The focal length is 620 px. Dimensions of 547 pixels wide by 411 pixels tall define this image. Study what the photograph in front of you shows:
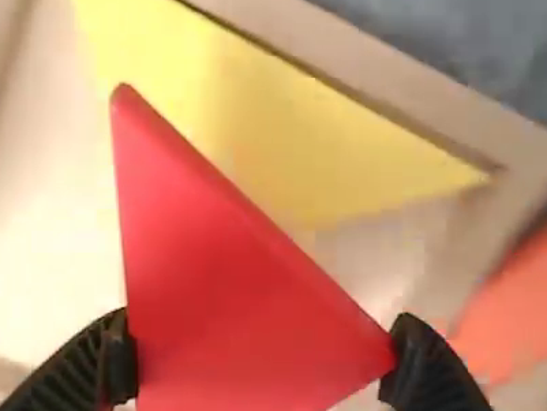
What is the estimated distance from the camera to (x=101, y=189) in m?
0.135

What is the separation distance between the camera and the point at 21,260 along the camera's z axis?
0.141 m

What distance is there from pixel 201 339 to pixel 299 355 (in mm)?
18

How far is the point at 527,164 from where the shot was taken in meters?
0.133

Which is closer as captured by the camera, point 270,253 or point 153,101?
point 270,253

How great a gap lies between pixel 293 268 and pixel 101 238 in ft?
0.188

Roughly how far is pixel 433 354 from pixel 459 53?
0.204 feet

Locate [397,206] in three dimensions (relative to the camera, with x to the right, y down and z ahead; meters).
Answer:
(0.027, 0.000, 0.141)

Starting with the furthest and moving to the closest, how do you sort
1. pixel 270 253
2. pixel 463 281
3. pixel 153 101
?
1. pixel 463 281
2. pixel 153 101
3. pixel 270 253

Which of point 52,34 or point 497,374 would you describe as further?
point 497,374

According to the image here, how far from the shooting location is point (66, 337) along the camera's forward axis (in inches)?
5.90

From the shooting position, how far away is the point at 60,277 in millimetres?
143

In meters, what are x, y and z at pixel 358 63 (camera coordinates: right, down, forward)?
(0.016, -0.027, 0.121)

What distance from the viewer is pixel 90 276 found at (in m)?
0.143

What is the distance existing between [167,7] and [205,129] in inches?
0.94

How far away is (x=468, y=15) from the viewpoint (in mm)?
129

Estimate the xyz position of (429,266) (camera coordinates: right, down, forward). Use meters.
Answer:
(0.035, 0.014, 0.144)

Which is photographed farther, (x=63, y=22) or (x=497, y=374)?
(x=497, y=374)

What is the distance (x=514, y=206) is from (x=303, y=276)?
0.059m

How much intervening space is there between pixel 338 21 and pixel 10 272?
0.093 meters

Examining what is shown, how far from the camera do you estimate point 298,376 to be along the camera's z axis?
11.1 cm

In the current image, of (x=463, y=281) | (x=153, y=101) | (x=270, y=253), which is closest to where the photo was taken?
(x=270, y=253)

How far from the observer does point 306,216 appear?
0.432 feet
